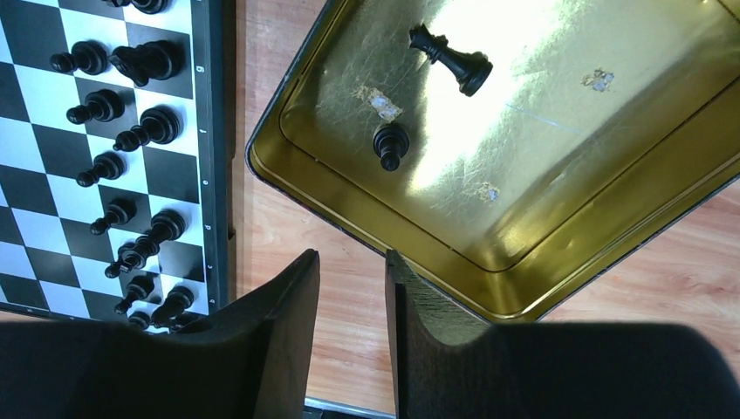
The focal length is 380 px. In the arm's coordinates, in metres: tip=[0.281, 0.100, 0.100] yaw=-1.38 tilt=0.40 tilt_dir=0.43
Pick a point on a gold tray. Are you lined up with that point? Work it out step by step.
Gold tray: pixel (556, 165)
Spot straight below the gripper: (370, 178)
Error right in the image ≈ 0.101 m
Error up in the image ≈ 0.012 m
Image right, in the arm's axes = (cos(yaw), sin(yaw)) = (cos(-1.38), sin(-1.38)) = (0.190, -0.982)
Image up, in the arm's axes = (-sin(yaw), cos(yaw)) = (0.982, 0.190)
Move = error right · image right + error up · image up = 0.101 · (0.190, -0.982) + 0.012 · (0.982, 0.190) = (0.031, -0.097) m
Goal = tip + move = (0.281, 0.100) + (0.031, -0.097) = (0.312, 0.003) m
Distance to move = √(0.031² + (-0.097)²) = 0.102 m
Lined up (within 0.02 m)? 0.102 ≥ 0.02, so no
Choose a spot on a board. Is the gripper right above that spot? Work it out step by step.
Board: pixel (58, 257)
Spot straight below the gripper: (370, 178)
Error right in the image ≈ -0.218 m
Error up in the image ≈ -0.063 m
Image right, in the arm's axes = (cos(yaw), sin(yaw)) = (cos(-1.38), sin(-1.38)) = (0.190, -0.982)
Image up, in the arm's axes = (-sin(yaw), cos(yaw)) = (0.982, 0.190)
Move = error right · image right + error up · image up = -0.218 · (0.190, -0.982) + (-0.063) · (0.982, 0.190) = (-0.103, 0.202) m
Goal = tip + move = (0.281, 0.100) + (-0.103, 0.202) = (0.178, 0.302) m
Distance to move = √((-0.103)² + 0.202²) = 0.227 m
Lined up (within 0.02 m)? 0.227 ≥ 0.02, so no
